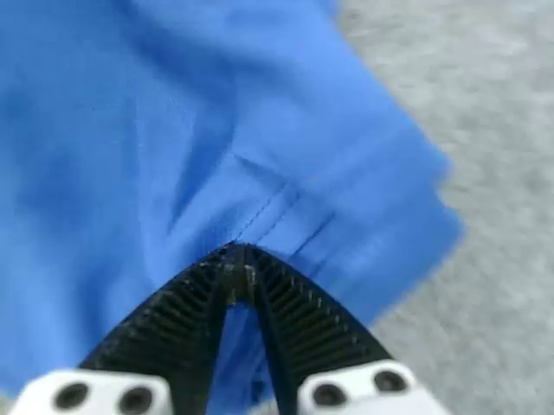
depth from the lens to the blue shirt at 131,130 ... 13.0 centimetres
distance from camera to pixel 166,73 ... 12.6 centimetres
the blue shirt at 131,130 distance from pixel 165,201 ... 2.6 centimetres
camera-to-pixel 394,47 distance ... 12.9 centimetres
